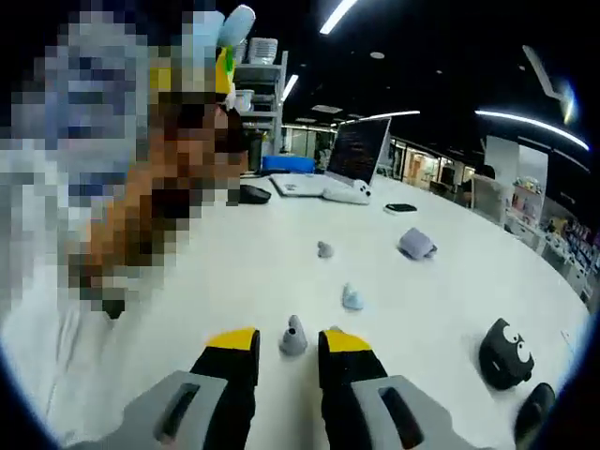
### What's the camera depth reading for the bench at pixel (450,291)? A rough figure will do.
approximately 174 millimetres

### What's the camera depth reading for the spot at pixel (200,344)? A rough figure will do.
approximately 114 millimetres

### What's the camera depth reading for the spot at pixel (296,268)? A rough figure will do.
approximately 211 millimetres

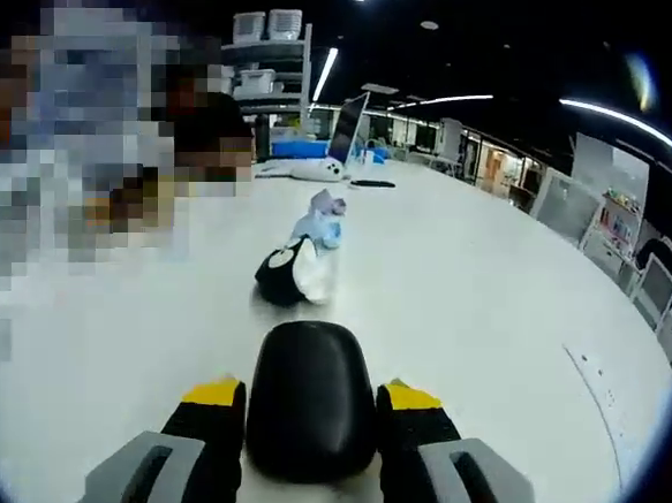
### What's the camera depth reading for the black-and-white penguin-like plush toy at pixel (291,272)? A rough figure will do.
approximately 155 millimetres

### What's the camera depth reading for the white table at pixel (475,302)? A rough figure will do.
approximately 206 millimetres

### What's the camera depth reading for the spot at pixel (447,264)? A rough figure will do.
approximately 270 millimetres

